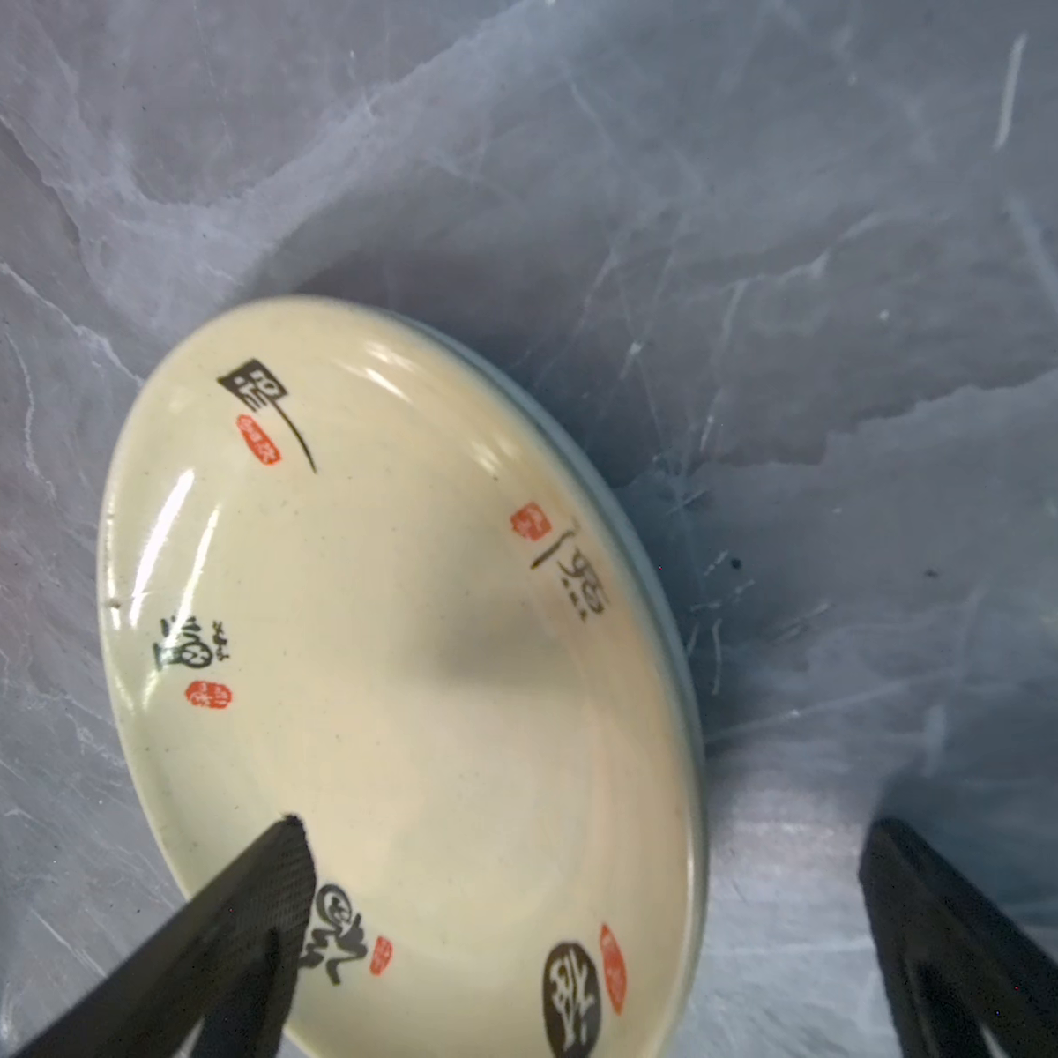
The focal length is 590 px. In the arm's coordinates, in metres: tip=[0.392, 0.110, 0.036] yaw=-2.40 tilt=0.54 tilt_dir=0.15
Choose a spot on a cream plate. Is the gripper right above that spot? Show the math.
Cream plate: pixel (390, 633)
Where the gripper would land: (613, 815)
Gap right in the image ≈ -0.053 m
Gap up in the image ≈ 0.021 m
Image right, in the arm's axes = (cos(yaw), sin(yaw)) = (cos(-2.40), sin(-2.40)) = (-0.737, -0.675)
Image up, in the arm's axes = (-sin(yaw), cos(yaw)) = (0.675, -0.737)
Move = gap right · image right + gap up · image up = -0.053 · (-0.737, -0.675) + 0.021 · (0.675, -0.737) = (0.053, 0.020) m
Goal = tip + move = (0.392, 0.110) + (0.053, 0.020) = (0.445, 0.130) m
Distance to move = √(0.053² + 0.020²) = 0.057 m
Lined up (within 0.02 m)? 0.057 ≥ 0.02, so no
